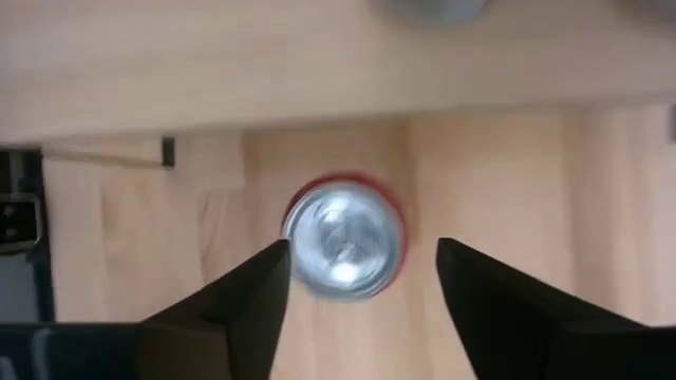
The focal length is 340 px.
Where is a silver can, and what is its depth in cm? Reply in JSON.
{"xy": [343, 231], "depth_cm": 16.2}
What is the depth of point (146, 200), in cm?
30.2
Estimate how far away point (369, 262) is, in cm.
16.1
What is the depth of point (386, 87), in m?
0.137
